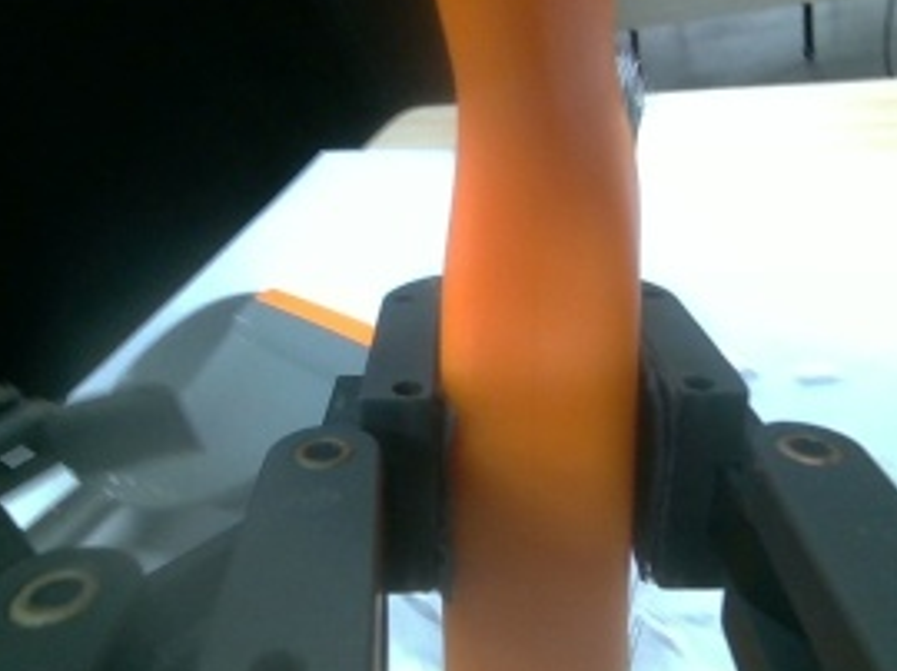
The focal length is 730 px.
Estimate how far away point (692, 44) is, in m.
1.967
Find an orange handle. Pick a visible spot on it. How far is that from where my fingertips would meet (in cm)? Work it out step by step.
Where the fingertips would meet: pixel (514, 333), depth ≈ 11.2 cm
Orange handle: pixel (539, 333), depth ≈ 7.7 cm
Forward = object depth - fingertip depth = 7.7 - 11.2 = -3.5 cm
Right of the fingertips ≈ 0.0 cm
Down from the fingertips ≈ -0.2 cm
Straight-line distance = √(forward² + right² + down²) = √((-3.5)² + 0.0² + (-0.2)²) = 3.5 cm
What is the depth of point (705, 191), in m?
0.375
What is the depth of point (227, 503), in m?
0.345
